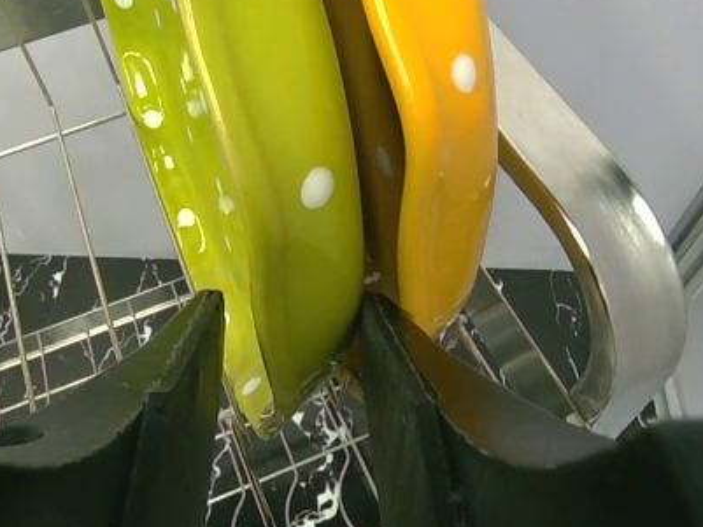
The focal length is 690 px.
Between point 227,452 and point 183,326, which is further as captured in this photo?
point 227,452

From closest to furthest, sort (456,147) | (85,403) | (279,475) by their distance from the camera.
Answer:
(85,403)
(456,147)
(279,475)

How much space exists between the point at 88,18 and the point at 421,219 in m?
0.22

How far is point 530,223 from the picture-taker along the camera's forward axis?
0.56 metres

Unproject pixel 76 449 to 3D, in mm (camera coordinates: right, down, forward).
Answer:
(-27, 18, 66)

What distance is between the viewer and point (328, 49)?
103mm

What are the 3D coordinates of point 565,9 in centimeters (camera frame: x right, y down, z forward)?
(11.9, -14.1, 38.2)

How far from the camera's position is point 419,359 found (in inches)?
4.07

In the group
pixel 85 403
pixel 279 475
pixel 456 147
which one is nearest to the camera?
pixel 85 403

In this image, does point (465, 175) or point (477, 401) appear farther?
point (465, 175)

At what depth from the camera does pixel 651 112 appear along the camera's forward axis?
0.45 metres

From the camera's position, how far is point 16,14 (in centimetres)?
25.9

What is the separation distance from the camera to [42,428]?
0.08 meters

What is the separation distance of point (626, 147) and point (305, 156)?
1.403 ft

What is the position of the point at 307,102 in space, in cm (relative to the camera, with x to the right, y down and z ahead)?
(-0.7, -2.4, 10.1)

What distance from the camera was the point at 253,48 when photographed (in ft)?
0.31

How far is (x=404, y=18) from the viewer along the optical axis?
0.10 meters

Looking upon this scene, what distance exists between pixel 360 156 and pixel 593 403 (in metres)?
0.07

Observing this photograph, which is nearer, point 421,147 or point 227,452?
point 421,147

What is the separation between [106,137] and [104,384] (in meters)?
0.43

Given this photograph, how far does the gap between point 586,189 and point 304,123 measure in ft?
0.18

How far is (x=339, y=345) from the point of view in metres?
0.13
